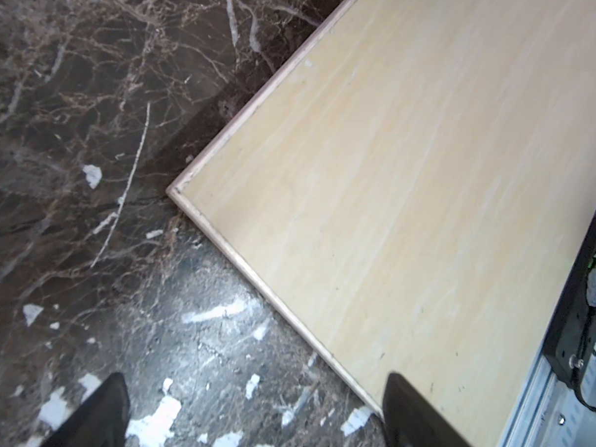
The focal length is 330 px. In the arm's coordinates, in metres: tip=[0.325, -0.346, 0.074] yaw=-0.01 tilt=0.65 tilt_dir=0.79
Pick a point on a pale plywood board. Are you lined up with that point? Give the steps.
Pale plywood board: pixel (394, 191)
Where the gripper would land if it went straight down: (190, 318)
Error right in the picture ≈ 0.124 m
Error up in the picture ≈ 0.054 m
Picture right, in the arm's axes = (cos(yaw), sin(yaw)) = (cos(-0.01), sin(-0.01)) = (1.000, -0.010)
Picture up, in the arm's axes = (-sin(yaw), cos(yaw)) = (0.010, 1.000)
Move = error right × picture right + error up × picture up = 0.124 × (1.000, -0.010) + 0.054 × (0.010, 1.000) = (0.125, 0.053) m
Goal = tip + move = (0.325, -0.346) + (0.125, 0.053) = (0.450, -0.293) m
Distance to move = √(0.125² + 0.053²) = 0.136 m
Lined up (within 0.02 m)? 0.136 ≥ 0.02, so no
